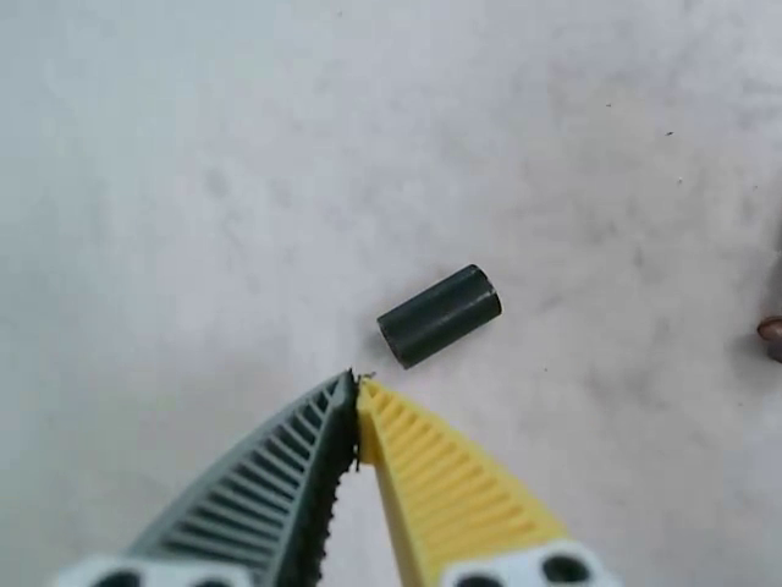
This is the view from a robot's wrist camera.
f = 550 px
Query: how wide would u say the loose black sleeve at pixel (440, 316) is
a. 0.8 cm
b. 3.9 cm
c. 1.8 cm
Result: c
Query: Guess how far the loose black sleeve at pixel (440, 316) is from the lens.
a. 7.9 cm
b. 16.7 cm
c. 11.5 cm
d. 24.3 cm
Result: b
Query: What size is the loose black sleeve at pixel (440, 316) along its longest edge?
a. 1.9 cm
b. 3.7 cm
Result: b
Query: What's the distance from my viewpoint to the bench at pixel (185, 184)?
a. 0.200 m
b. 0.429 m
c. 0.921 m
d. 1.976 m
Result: a
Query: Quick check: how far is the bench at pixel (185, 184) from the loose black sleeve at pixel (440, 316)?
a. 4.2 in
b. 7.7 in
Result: a
